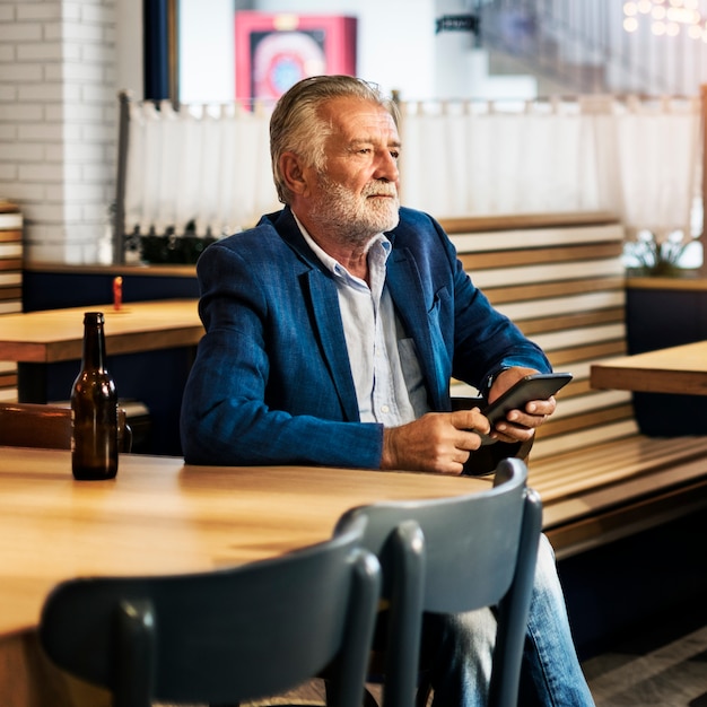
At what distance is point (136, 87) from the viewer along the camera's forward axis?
6547mm

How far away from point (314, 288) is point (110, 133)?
4.23 m

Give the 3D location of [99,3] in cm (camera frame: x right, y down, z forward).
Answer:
(-118, -163, 636)

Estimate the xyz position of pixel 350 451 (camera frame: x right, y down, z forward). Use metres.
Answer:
(0.00, 0.16, 2.24)

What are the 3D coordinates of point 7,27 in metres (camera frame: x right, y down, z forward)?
(-1.58, -1.49, 6.24)

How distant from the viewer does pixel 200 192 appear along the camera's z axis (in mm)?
6152

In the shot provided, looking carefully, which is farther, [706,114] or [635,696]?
[706,114]

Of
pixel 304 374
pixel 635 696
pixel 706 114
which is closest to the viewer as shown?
pixel 304 374

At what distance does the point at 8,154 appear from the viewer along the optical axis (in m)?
6.31

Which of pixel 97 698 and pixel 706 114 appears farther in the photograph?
pixel 706 114

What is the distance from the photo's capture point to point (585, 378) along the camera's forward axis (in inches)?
187

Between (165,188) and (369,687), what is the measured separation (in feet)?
10.9

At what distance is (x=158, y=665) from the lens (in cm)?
120

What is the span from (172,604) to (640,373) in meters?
2.42

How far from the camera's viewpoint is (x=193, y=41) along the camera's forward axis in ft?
23.5

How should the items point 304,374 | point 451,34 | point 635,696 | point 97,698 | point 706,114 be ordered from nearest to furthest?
1. point 97,698
2. point 304,374
3. point 635,696
4. point 706,114
5. point 451,34

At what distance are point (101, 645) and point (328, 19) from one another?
8552mm

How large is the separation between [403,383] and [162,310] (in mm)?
2534

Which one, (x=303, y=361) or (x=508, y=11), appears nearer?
(x=303, y=361)

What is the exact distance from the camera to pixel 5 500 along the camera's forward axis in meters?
1.90

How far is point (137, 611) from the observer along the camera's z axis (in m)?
1.17

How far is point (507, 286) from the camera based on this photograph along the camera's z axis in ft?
14.7

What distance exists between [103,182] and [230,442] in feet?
14.7
